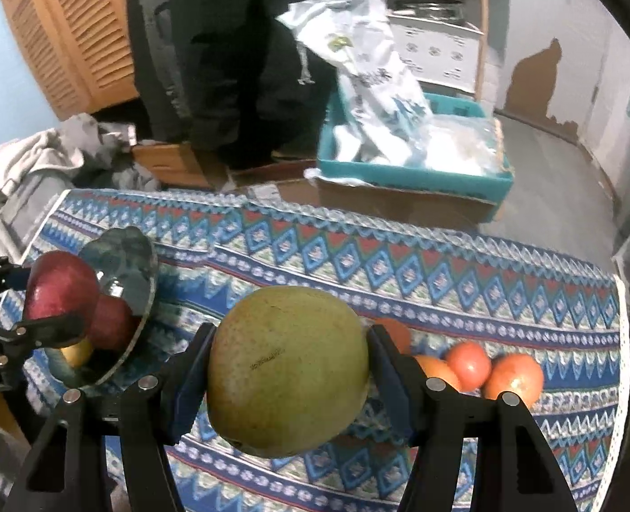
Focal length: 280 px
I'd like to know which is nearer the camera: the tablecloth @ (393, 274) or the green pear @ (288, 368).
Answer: Between the tablecloth @ (393, 274) and the green pear @ (288, 368), the lens is nearest to the green pear.
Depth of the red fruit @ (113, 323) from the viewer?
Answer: The camera's distance to the red fruit @ (113, 323) comes out to 23.7 cm.
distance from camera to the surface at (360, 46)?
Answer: The camera sees the surface at (360, 46) at a depth of 39.2 cm.
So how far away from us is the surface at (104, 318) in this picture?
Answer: The surface at (104, 318) sits 23.3 cm from the camera.
